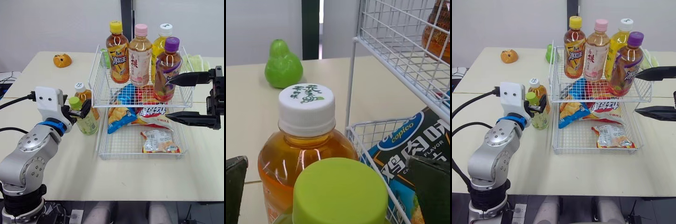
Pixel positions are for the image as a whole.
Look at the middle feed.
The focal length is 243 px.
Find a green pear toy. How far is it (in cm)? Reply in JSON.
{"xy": [283, 66], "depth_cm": 44.5}
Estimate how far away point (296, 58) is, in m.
0.461
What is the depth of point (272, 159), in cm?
13.7
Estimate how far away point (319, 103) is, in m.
0.118
